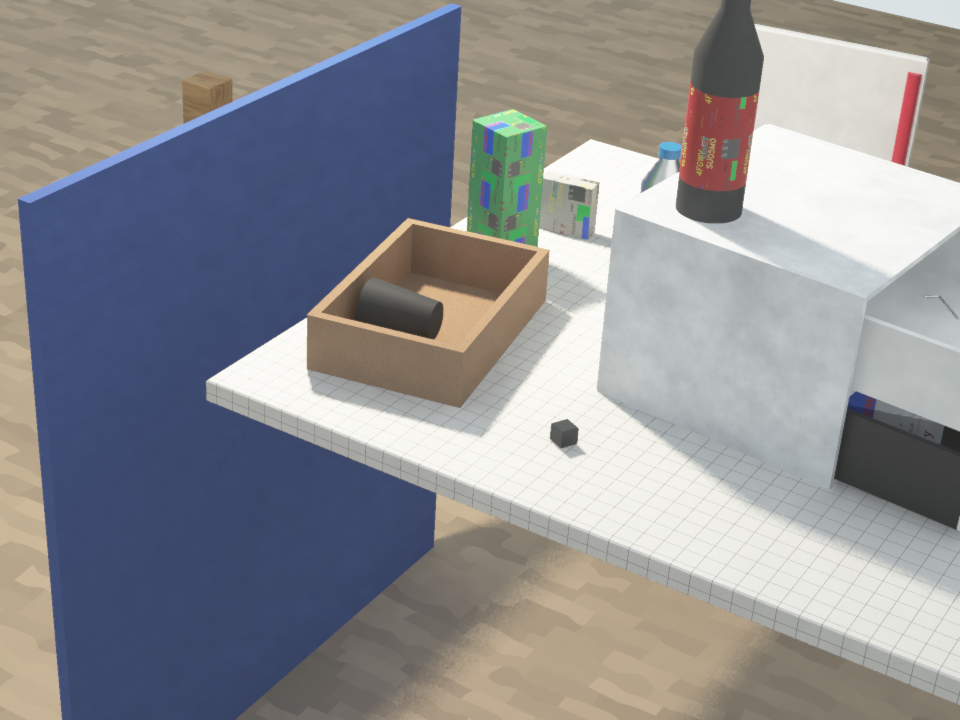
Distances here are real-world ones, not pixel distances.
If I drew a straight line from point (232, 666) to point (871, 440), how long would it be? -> 1.33 m
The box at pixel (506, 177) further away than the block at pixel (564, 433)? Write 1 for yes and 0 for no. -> 1
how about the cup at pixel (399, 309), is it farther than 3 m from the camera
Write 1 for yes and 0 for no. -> 0
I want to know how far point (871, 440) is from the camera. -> 1.89 m
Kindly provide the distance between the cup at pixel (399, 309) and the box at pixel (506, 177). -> 0.27 m
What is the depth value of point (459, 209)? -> 4.68 m
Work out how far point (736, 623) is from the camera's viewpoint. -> 3.19 m
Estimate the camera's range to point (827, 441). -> 1.91 m
